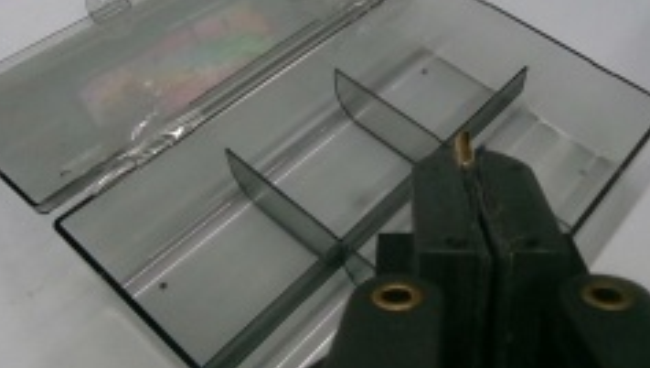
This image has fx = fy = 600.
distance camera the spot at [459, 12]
260mm.
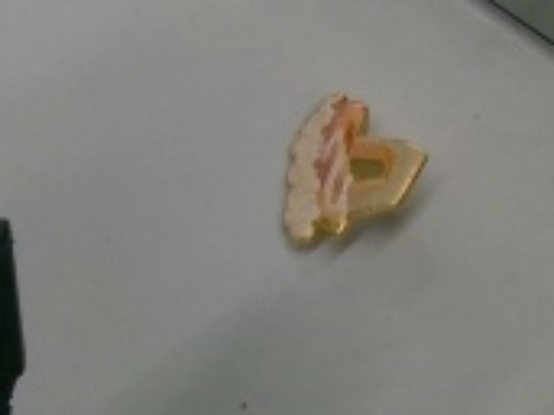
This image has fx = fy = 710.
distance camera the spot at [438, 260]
154mm.
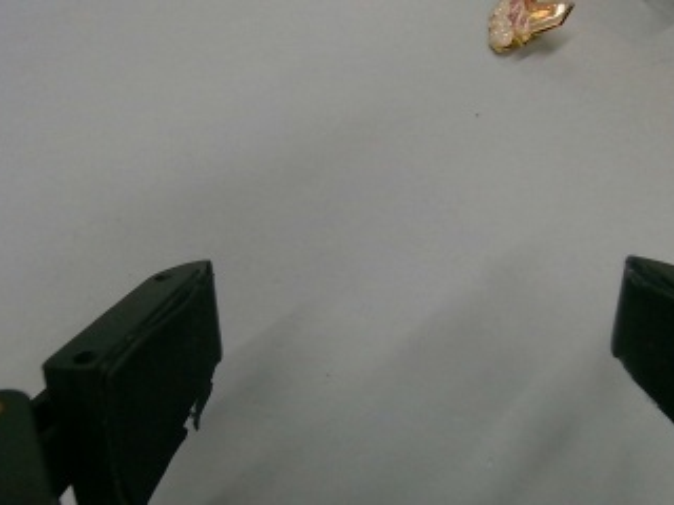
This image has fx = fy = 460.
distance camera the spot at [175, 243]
138mm.
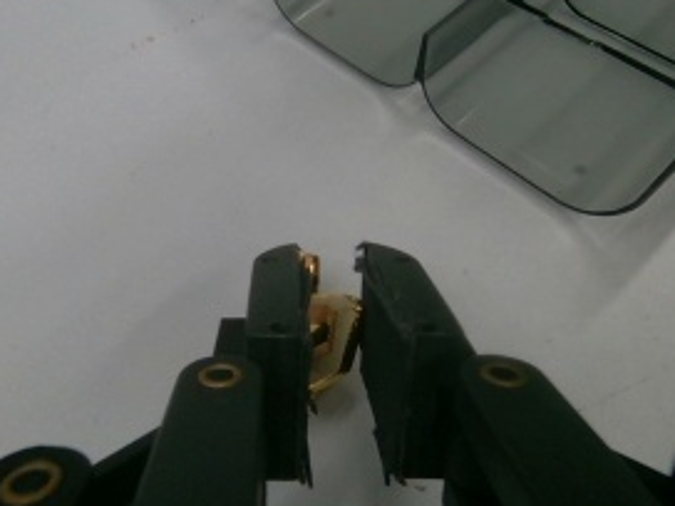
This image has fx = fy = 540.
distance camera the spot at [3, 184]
143mm.
